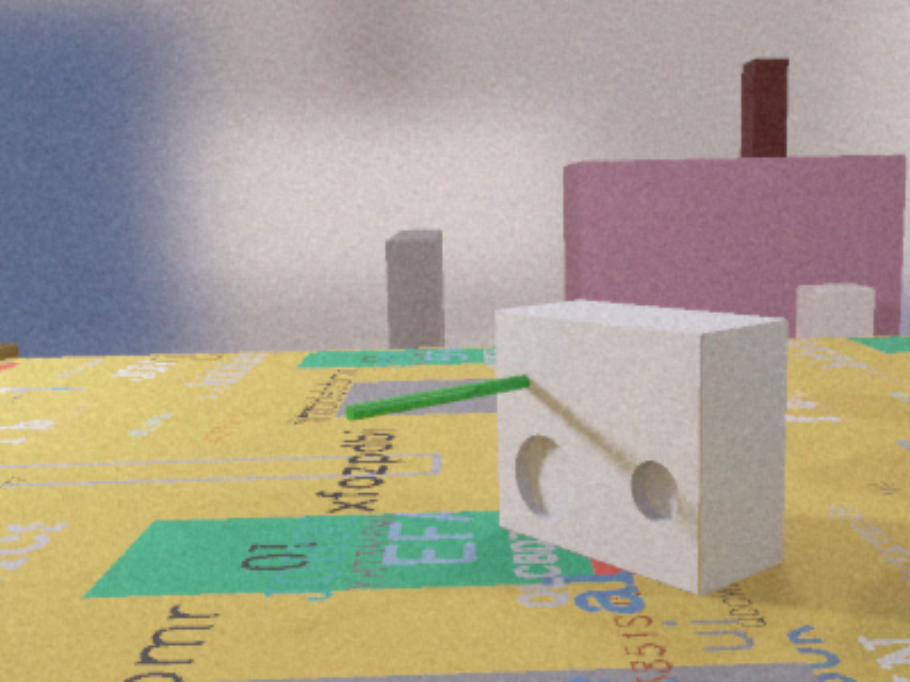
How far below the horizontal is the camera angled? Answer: 8°
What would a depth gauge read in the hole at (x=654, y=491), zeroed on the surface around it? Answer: 0.2 inches
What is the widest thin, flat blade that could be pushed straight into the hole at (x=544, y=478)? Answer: 1.0 inches
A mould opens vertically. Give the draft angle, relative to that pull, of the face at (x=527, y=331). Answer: 0°
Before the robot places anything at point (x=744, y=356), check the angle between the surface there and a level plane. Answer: 90°
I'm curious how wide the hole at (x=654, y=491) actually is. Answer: 0.6 inches
